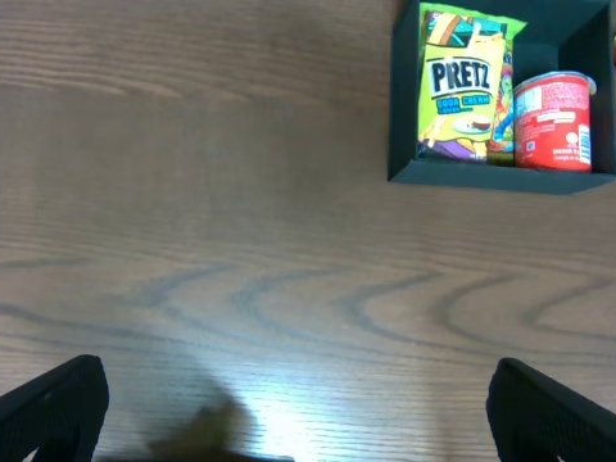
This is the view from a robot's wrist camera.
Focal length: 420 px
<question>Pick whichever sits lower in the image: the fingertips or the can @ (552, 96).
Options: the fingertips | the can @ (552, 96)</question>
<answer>the fingertips</answer>
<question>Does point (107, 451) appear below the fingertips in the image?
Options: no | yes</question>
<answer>yes</answer>
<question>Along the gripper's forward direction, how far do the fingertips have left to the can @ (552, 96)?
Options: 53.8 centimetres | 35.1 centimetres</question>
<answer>35.1 centimetres</answer>
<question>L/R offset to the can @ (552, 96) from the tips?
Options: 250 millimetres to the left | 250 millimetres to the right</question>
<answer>250 millimetres to the right</answer>
